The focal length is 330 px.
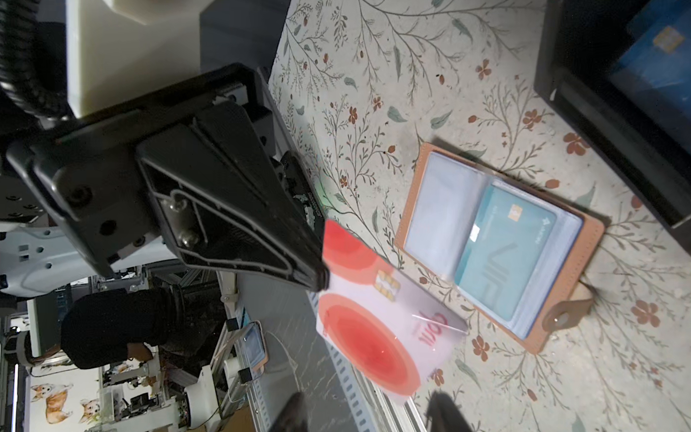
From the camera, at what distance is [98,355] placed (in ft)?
7.429

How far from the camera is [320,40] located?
18.11 inches

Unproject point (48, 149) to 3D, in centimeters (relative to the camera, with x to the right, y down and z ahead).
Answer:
(-10.0, -2.1, 12.2)

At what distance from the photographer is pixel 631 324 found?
0.614 feet

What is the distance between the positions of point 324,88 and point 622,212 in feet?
1.217

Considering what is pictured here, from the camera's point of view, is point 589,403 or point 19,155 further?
point 589,403

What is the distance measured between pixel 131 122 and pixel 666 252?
0.268m

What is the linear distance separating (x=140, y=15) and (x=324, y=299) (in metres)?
0.108

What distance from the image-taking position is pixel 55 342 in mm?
800

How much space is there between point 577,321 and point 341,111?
1.097 feet

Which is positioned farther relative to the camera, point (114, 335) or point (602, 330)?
point (114, 335)

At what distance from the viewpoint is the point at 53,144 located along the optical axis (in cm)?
12.4

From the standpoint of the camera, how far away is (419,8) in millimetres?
314

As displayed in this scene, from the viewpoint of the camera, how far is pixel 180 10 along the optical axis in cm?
11.4

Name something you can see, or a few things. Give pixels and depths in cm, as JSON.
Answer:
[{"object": "tan card holder", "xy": [582, 241], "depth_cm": 20.3}, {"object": "teal VIP card", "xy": [505, 251], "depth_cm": 24.1}]

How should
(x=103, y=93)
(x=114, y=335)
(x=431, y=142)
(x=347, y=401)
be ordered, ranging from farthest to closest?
(x=114, y=335) → (x=347, y=401) → (x=431, y=142) → (x=103, y=93)

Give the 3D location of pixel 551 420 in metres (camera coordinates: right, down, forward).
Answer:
(0.150, 0.139, 0.229)

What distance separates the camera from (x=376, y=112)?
37.3 centimetres
